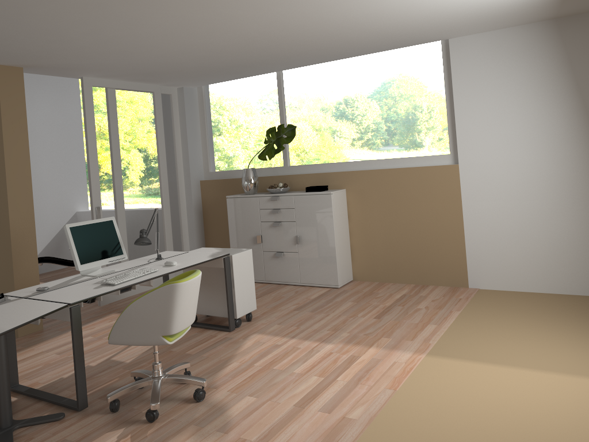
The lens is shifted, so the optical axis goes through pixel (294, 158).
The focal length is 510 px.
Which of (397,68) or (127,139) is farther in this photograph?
(127,139)

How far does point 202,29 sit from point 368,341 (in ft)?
9.42

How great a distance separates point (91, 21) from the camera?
12.3 ft

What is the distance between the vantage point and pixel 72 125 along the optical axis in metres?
8.75

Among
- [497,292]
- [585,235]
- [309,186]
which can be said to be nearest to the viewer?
[585,235]

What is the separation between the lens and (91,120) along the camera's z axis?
5835 millimetres

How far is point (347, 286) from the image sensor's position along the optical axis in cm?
579

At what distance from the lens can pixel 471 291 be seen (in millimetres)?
5184

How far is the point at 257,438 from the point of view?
274 centimetres

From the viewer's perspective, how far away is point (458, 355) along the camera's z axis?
11.9 ft

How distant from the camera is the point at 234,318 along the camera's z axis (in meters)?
4.56

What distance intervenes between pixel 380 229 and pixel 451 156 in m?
1.16

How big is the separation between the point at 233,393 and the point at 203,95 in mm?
4720

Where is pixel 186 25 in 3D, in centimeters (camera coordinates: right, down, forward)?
(-86, -106, 404)

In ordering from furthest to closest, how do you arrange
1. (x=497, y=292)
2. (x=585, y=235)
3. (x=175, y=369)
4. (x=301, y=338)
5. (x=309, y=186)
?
(x=309, y=186) → (x=497, y=292) → (x=585, y=235) → (x=301, y=338) → (x=175, y=369)

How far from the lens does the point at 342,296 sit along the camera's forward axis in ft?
17.6

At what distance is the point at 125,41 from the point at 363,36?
221cm

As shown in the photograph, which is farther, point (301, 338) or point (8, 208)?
point (8, 208)

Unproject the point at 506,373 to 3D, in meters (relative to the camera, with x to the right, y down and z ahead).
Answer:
(1.37, 1.39, 3.28)

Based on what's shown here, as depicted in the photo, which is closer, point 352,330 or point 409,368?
point 409,368

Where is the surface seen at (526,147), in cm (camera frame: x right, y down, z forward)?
(228, -11, 498)

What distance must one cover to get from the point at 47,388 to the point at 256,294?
8.27ft

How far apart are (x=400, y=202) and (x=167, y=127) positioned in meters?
3.32
